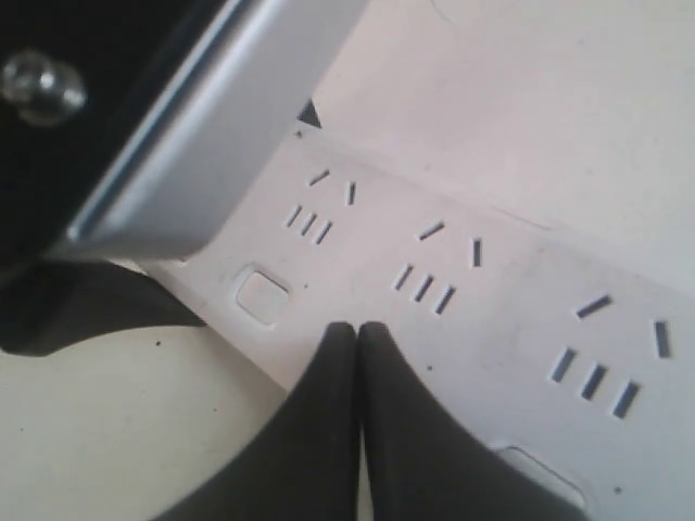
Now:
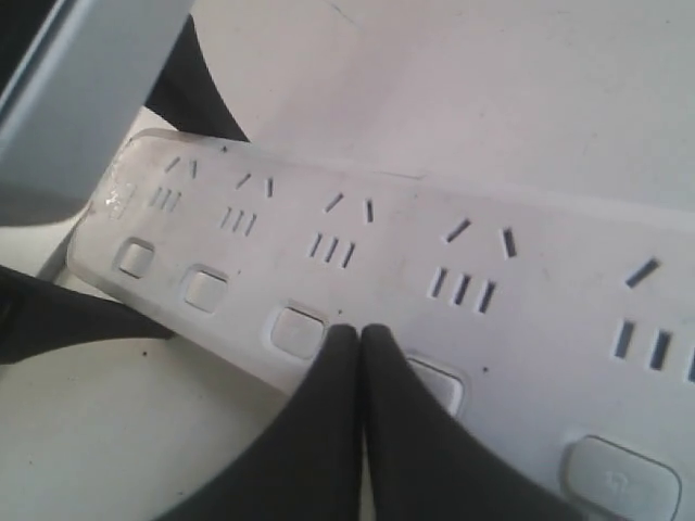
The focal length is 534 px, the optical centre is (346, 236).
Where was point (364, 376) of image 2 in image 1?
on the gripper
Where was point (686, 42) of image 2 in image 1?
out of view
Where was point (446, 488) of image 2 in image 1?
on the gripper
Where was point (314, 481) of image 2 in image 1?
on the gripper
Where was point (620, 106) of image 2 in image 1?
out of view
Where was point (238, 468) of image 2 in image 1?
on the gripper
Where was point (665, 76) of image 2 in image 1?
out of view
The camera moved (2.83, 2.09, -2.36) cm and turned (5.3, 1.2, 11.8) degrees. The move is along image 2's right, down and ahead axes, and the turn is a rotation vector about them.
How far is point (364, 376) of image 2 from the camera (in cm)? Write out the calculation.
Match in image 1: it moves with the camera, so can't triangulate
Depth by eye ≈ 10.0 cm
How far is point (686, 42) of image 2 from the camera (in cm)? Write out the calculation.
Match in image 1: out of view, so can't triangulate
Depth by eye ≈ 14.7 cm
